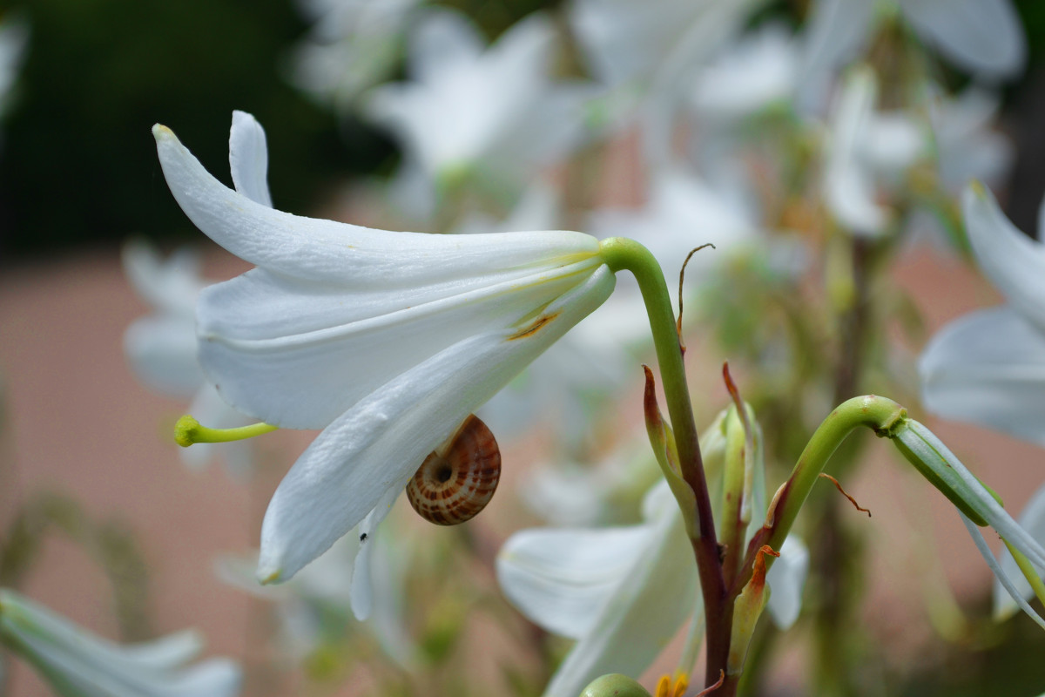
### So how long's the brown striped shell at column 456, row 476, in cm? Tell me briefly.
Maybe 1.6 centimeters.

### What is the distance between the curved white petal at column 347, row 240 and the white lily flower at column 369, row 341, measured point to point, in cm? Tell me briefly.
Roughly 1.4 centimeters.

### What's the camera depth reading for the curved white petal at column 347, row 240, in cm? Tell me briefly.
Roughly 19.3 centimeters.

